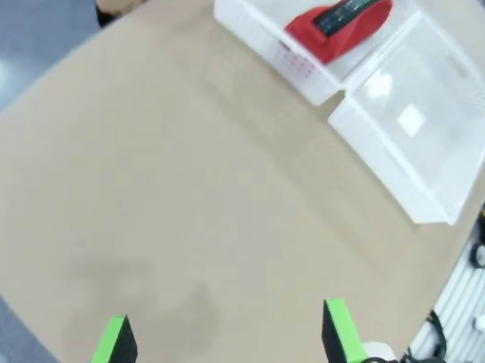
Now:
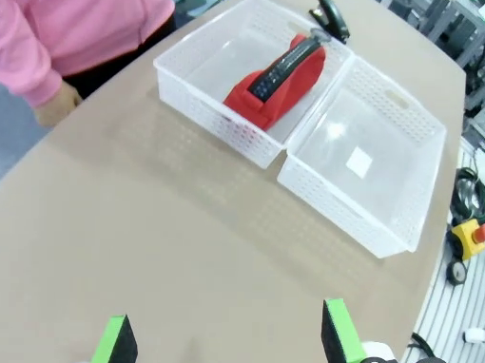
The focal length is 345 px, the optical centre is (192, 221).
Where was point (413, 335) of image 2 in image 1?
[431, 311]
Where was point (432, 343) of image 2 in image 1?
[443, 321]
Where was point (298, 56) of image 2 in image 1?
[366, 0]
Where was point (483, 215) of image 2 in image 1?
out of view
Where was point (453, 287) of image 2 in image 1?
[473, 269]
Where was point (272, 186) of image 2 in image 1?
[322, 126]
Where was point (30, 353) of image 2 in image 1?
[45, 269]
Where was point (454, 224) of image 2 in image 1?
out of view
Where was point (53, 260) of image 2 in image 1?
[81, 172]
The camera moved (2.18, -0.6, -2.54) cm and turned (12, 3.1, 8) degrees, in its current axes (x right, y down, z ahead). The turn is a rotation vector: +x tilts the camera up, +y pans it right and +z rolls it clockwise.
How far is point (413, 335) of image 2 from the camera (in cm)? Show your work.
Same point in image 1: (431, 311)
Lens distortion: too large to triangulate
Depth ~ 54.6 cm
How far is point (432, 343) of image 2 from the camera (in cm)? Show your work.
Same point in image 1: (443, 321)
Lens distortion: too large to triangulate
Depth ~ 55.3 cm
